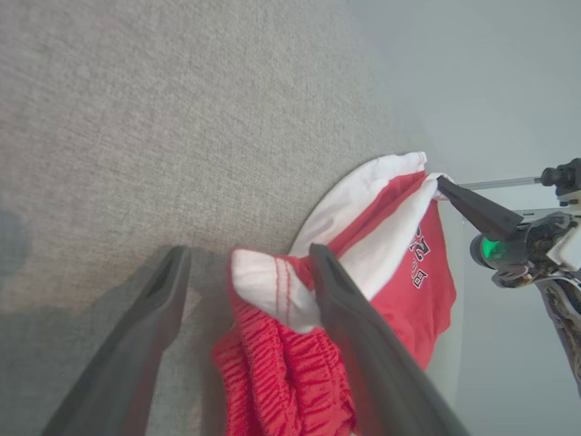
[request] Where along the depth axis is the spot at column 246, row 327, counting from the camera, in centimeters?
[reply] Around 10.5cm.
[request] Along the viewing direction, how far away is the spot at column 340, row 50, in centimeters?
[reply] The depth is 22.5cm.
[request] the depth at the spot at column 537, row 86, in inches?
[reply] Approximately 27.5in.
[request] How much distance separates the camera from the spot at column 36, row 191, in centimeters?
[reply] Depth: 7.2cm.
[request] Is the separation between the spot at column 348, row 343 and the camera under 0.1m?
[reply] yes
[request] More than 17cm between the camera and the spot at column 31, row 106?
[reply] no
